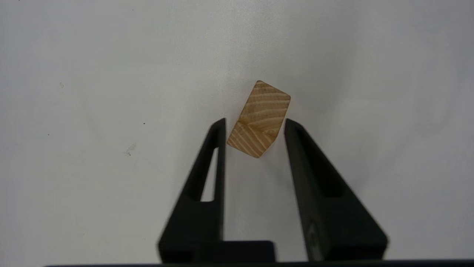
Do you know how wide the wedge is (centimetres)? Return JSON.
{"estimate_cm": 2.5}
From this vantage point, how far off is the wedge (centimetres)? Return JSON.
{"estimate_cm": 14.1}
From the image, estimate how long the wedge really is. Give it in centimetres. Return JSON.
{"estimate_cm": 4.7}
